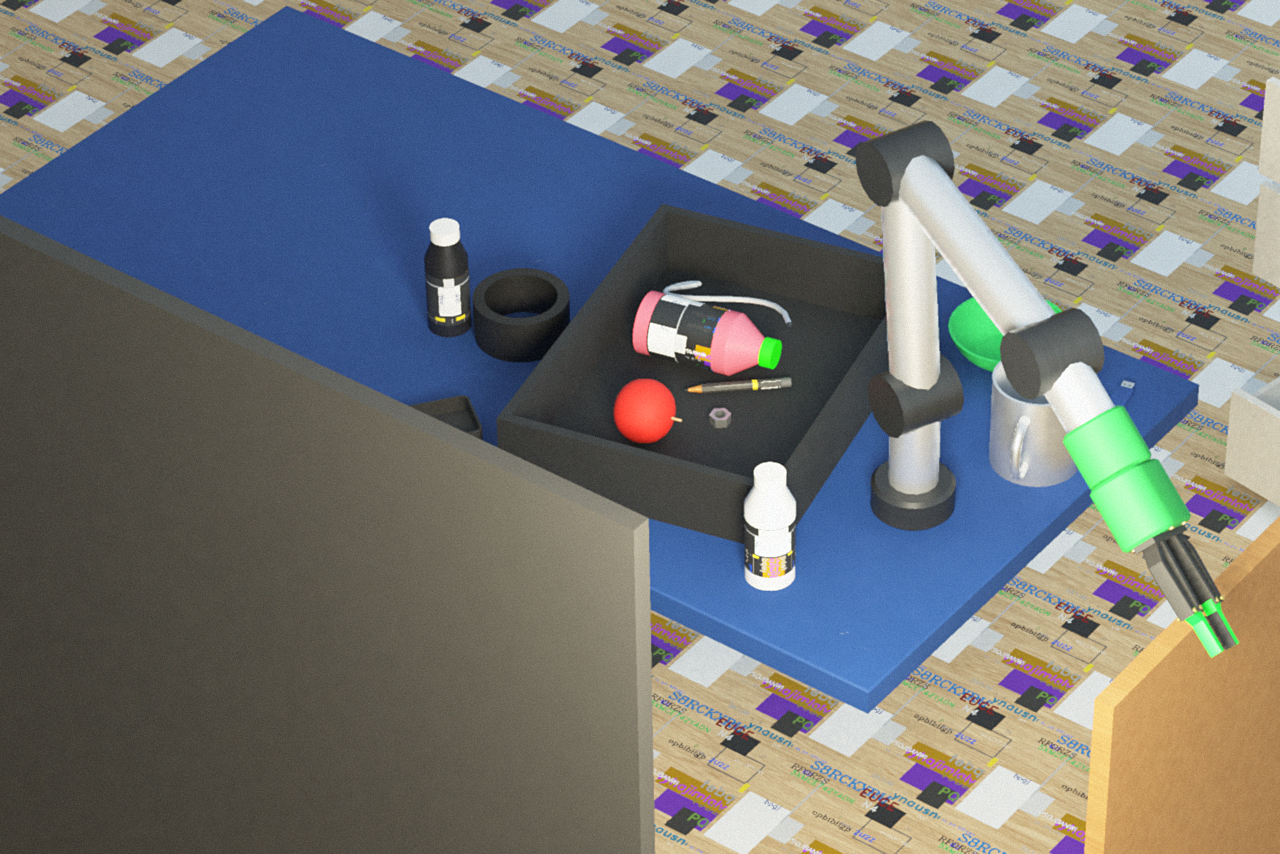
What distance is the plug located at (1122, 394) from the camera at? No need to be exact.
428 cm.
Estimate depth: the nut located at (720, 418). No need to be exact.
425 cm.
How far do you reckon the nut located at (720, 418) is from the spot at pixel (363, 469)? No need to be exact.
70 cm.
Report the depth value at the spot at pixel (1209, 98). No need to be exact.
634 cm.
